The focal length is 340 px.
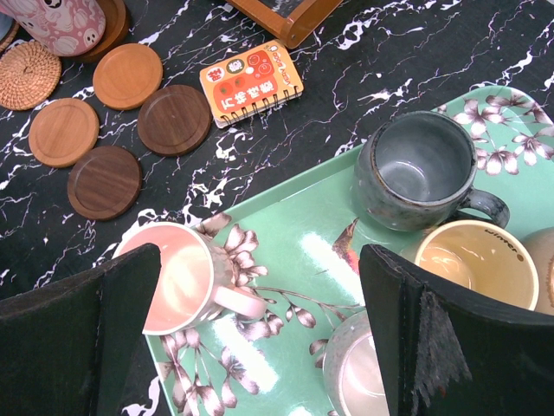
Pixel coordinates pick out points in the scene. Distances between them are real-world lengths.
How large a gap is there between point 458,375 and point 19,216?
0.473m

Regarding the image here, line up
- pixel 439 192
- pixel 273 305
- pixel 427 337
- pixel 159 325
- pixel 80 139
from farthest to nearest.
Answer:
pixel 80 139 → pixel 273 305 → pixel 439 192 → pixel 159 325 → pixel 427 337

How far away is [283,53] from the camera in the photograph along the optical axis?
0.392 meters

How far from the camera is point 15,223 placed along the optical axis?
1.299 feet

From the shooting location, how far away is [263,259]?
1.135 ft

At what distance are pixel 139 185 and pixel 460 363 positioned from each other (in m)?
0.370

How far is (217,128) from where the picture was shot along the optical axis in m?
0.391

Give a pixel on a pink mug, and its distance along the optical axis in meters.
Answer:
(173, 277), 0.344 meters

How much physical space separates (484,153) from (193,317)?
1.046ft

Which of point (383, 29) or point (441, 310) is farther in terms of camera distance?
point (383, 29)

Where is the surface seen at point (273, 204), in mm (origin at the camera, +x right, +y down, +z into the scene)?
(-5, -7, 358)

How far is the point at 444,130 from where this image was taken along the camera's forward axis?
28.0cm

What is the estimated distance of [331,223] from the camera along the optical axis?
0.346m

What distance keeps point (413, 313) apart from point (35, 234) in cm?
43.4

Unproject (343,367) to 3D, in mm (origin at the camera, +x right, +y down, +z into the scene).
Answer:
(45, 108, 235)

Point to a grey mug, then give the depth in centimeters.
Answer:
[415,173], 34.3 centimeters

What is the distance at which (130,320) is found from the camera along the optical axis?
0.116m

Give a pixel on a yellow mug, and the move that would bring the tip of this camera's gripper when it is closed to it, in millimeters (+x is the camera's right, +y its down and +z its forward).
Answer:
(472, 260), offset (178, 26, 146)

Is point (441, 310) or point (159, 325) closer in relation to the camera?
point (441, 310)

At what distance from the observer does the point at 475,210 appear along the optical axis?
26.4 cm
